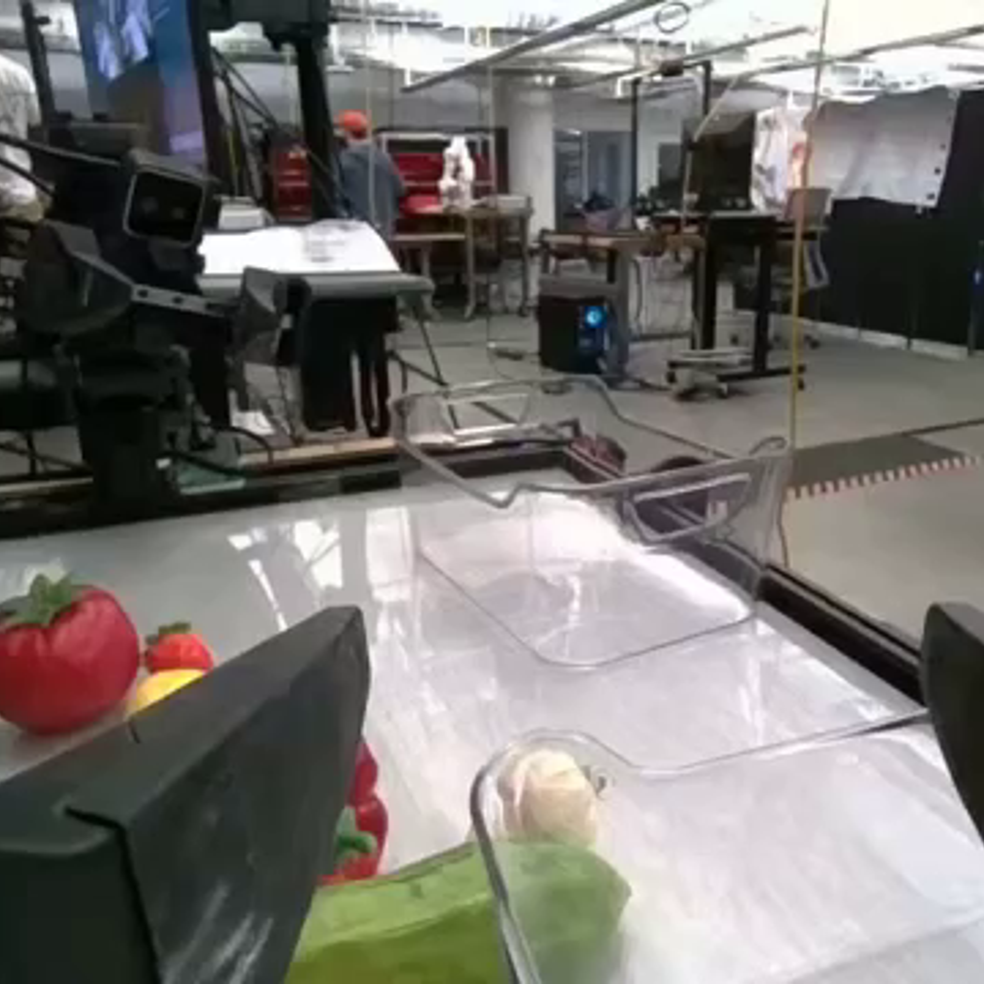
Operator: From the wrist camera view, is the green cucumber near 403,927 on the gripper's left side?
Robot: yes
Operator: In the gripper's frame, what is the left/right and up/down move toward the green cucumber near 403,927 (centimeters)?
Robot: 5.8 cm to the left, then 15.8 cm down
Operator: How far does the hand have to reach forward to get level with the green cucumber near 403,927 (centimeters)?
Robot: 10.7 cm
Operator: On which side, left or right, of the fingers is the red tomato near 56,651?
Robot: left
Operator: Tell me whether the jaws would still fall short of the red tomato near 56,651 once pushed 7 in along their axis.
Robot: yes
